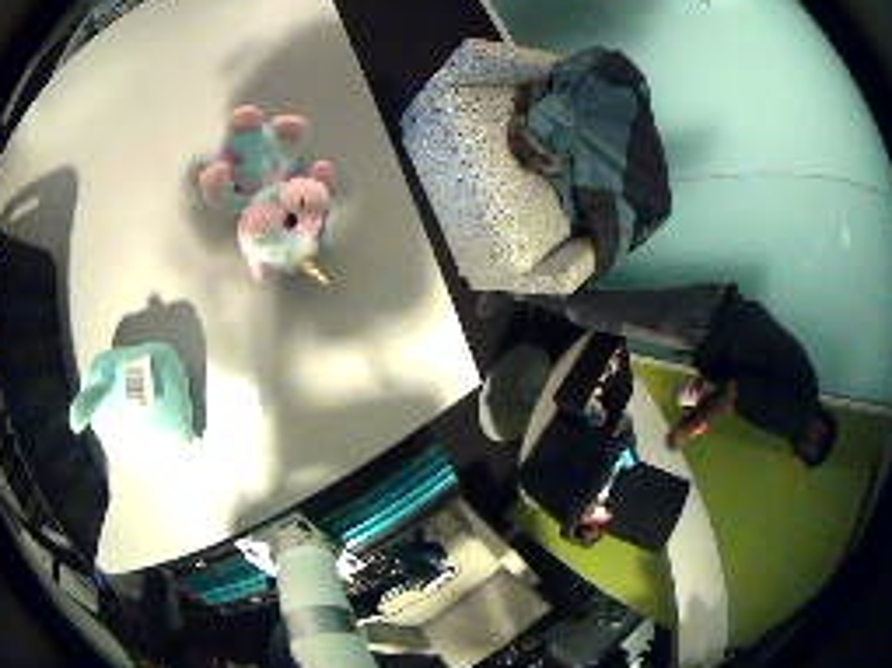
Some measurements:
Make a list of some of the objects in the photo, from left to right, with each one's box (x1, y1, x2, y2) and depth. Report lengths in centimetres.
unicorn plush toy: [199, 105, 336, 283]; 16.7 cm
speckled armchair: [402, 38, 595, 294]; 77.3 cm

